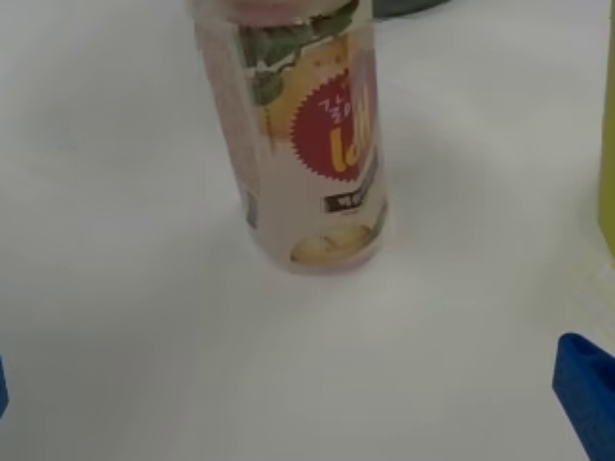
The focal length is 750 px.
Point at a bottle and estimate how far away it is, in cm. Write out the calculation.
Position in the image: (286, 86)
Endpoints: (195, 29), (372, 4)
Span in the image = √((372 - 195)² + (29 - 4)²) = 179 px
Real span ≈ 6.3 cm
Distance from the camera = focal length · real span / span in the image = 750 · 6.3 / 179 = 26.4 cm
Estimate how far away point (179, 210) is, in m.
0.388
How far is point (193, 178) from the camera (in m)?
0.403
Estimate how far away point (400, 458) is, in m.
0.282
